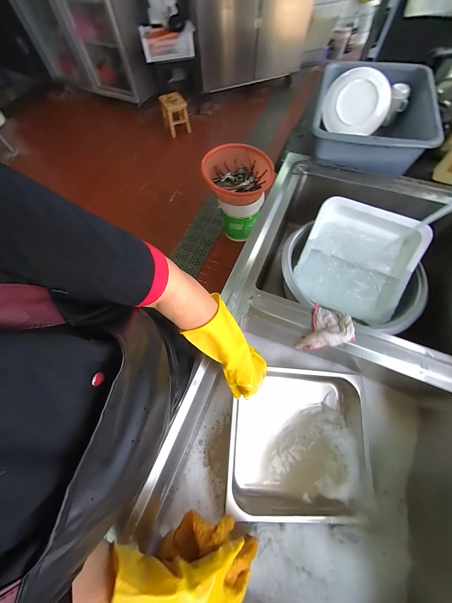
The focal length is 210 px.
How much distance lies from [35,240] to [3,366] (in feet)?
0.278

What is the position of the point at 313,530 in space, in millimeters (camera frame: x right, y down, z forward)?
(191, 499, 451)

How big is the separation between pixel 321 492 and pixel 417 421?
31.1cm

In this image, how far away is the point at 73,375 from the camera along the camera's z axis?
0.499 feet

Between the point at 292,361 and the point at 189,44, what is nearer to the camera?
the point at 292,361

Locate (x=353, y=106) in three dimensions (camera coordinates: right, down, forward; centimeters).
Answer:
(49.8, -76.0, 81.5)

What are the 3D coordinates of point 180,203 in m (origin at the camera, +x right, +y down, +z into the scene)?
(-0.411, -0.887, 1.895)

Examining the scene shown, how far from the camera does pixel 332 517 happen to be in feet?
1.529

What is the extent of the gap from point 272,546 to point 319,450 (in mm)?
221

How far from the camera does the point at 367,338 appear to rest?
48.0cm

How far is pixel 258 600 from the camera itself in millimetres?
408

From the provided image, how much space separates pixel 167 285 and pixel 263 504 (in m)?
0.563

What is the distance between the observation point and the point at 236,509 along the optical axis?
17.62 inches

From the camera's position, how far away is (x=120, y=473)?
187mm

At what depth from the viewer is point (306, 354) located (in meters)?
0.605

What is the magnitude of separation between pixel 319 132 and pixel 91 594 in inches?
43.14

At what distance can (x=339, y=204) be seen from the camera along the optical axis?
66.4 centimetres

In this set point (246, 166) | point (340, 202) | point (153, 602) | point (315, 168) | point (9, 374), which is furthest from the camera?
point (246, 166)

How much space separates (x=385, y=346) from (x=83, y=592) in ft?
2.077

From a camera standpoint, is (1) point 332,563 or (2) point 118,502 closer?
(2) point 118,502

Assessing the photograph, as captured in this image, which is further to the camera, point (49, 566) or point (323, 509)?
point (323, 509)

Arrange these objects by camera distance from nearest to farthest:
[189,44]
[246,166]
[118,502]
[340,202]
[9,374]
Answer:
[9,374], [118,502], [340,202], [246,166], [189,44]

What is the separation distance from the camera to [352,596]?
1.324 feet
